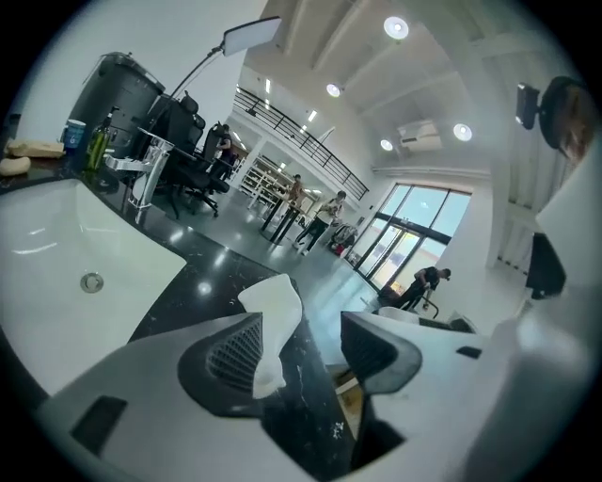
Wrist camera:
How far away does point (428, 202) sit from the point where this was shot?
About 4.3 metres.
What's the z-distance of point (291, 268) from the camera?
About 2.2 metres.
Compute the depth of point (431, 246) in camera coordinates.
About 3.8 metres.
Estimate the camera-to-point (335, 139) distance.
About 5.8 metres.
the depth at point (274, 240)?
About 2.6 metres.
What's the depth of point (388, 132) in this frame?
About 4.8 metres.
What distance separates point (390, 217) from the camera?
About 5.4 metres.
